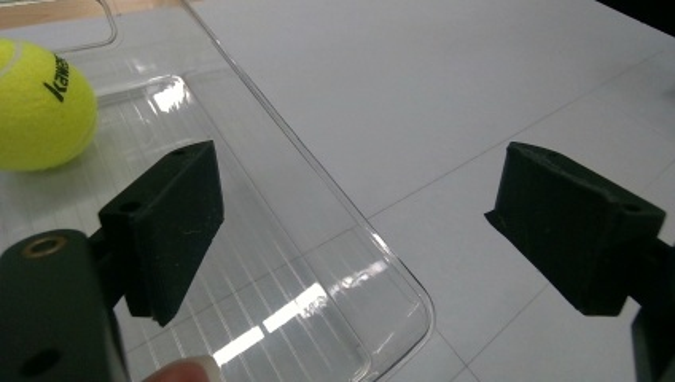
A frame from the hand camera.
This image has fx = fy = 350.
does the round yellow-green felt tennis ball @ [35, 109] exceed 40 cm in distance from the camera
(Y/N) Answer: N.
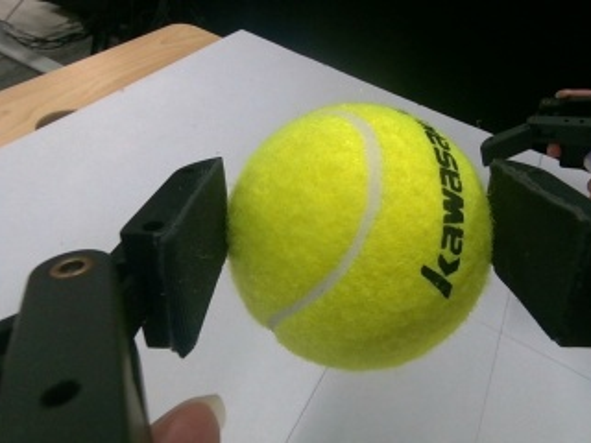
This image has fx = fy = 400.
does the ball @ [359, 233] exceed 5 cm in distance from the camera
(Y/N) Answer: Y.
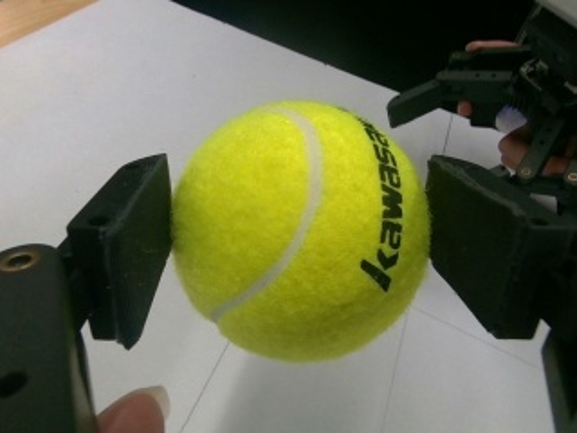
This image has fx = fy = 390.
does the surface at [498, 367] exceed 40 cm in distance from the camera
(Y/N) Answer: N.
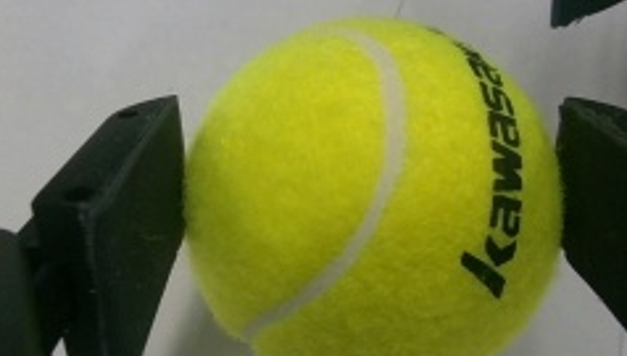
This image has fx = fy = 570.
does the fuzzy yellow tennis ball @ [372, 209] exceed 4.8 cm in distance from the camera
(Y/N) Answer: Y.
